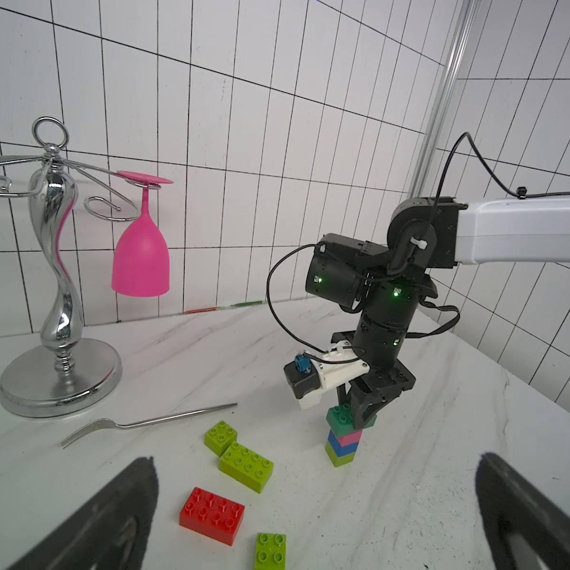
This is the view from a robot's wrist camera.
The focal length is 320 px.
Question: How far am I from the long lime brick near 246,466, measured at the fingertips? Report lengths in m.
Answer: 0.357 meters.

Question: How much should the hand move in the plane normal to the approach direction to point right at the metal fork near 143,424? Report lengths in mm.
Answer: Left: 226 millimeters / down: 267 millimeters.

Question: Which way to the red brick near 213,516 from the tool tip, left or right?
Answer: Left.

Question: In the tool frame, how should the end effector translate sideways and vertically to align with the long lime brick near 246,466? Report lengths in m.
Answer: Left: 0.079 meters / down: 0.283 meters.

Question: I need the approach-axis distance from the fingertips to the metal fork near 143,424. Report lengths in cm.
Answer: 24.9 centimeters.

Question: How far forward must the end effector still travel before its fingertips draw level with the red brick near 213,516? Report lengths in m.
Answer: 0.142 meters.

